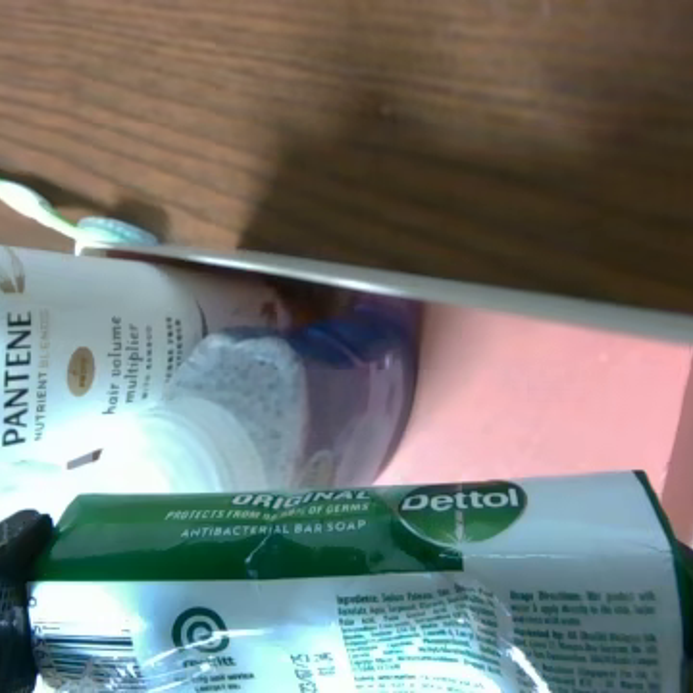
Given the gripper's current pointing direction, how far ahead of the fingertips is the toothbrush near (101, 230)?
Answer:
21.9 centimeters forward.
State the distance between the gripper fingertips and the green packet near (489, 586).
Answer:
The fingertips are 3.1 centimeters from the green packet near (489, 586).
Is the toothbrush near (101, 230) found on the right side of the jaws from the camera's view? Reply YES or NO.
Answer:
NO
